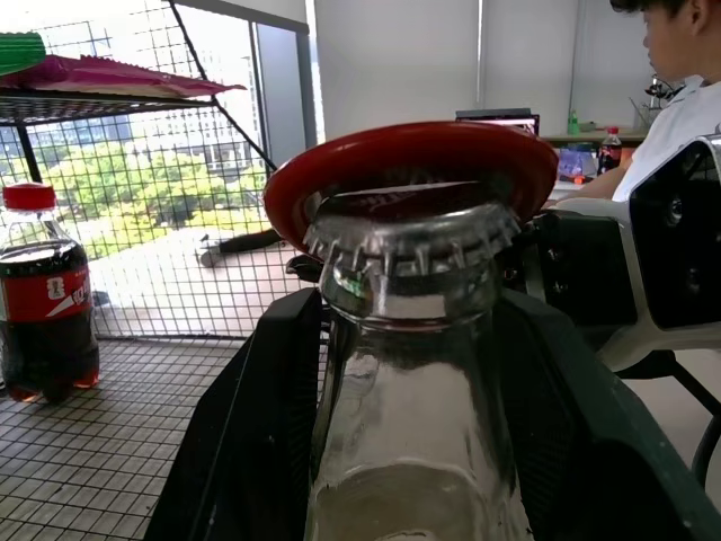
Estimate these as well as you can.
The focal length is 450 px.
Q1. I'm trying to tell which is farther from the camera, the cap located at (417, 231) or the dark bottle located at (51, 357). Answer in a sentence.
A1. Depth comparison of the cap located at (417, 231) and the dark bottle located at (51, 357): the farther is the dark bottle.

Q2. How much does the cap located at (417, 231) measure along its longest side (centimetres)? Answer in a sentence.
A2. Along its longest axis, the cap located at (417, 231) measures 3.8 centimetres.

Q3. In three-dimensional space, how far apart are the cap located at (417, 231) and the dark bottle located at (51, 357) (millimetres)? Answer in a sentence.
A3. A straight line from the cap located at (417, 231) to the dark bottle located at (51, 357) would be 344 millimetres long.

